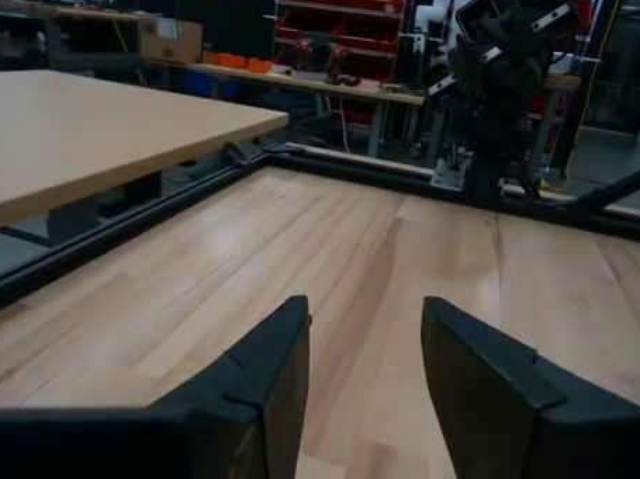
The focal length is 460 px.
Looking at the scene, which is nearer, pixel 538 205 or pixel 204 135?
pixel 538 205

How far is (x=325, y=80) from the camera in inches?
106.77

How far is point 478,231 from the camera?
2.029 ft

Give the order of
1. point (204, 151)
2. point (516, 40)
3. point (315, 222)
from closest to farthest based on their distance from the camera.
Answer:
1. point (516, 40)
2. point (315, 222)
3. point (204, 151)

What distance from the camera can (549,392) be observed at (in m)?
0.062

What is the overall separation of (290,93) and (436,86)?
301.7 cm

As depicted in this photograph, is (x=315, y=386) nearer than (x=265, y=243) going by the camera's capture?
Yes

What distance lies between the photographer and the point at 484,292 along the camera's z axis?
0.466 meters

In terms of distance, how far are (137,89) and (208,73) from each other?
5.880 feet

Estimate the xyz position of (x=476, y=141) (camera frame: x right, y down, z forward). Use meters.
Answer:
(0.235, -0.148, 0.677)

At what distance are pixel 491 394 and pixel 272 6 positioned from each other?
13.252 ft

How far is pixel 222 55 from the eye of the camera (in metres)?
2.858

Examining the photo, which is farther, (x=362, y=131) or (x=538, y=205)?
(x=362, y=131)

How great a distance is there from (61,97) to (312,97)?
2.670 meters

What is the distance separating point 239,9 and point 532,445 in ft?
13.535

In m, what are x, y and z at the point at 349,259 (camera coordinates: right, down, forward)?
(0.033, 0.022, 0.504)

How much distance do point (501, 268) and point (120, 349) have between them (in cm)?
40.4

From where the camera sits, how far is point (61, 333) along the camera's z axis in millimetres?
348

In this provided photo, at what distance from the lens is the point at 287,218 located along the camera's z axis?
590 millimetres

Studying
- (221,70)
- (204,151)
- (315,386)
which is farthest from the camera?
(221,70)

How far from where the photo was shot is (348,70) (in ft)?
11.958

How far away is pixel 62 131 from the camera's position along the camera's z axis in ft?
2.303

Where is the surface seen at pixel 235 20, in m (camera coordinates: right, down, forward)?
(-0.682, -1.778, 3.704)
